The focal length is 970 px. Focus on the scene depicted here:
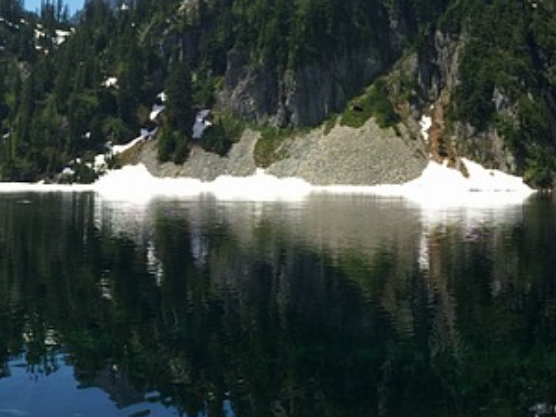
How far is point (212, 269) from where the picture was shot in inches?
2005

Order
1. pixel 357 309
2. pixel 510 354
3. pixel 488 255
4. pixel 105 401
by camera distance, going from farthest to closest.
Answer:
pixel 488 255 → pixel 357 309 → pixel 510 354 → pixel 105 401

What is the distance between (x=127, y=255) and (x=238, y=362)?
30622 millimetres

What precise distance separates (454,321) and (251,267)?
60.1 ft

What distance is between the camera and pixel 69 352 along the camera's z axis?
30121 mm

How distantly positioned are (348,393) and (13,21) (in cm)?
1374

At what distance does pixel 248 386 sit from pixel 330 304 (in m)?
13.2

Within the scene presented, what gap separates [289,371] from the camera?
27442 millimetres

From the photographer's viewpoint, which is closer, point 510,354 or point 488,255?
point 510,354

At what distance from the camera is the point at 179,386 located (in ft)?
85.0

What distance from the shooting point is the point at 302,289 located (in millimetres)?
43057

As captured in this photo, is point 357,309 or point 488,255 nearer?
point 357,309

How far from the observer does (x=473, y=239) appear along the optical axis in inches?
2723

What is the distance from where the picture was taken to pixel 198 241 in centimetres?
6783

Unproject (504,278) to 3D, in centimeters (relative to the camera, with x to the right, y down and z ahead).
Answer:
(1148, 345, 4711)

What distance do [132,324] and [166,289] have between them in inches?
349

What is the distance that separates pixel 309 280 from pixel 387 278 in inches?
148

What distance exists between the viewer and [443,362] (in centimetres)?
2843

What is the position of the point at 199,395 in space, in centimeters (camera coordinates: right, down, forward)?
(-172, 457, 2489)

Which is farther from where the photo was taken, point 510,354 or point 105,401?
point 510,354

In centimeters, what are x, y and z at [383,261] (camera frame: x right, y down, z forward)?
(622, 290, 5373)

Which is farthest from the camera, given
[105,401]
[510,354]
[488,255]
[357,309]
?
[488,255]

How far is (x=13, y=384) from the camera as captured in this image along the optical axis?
86.0 feet
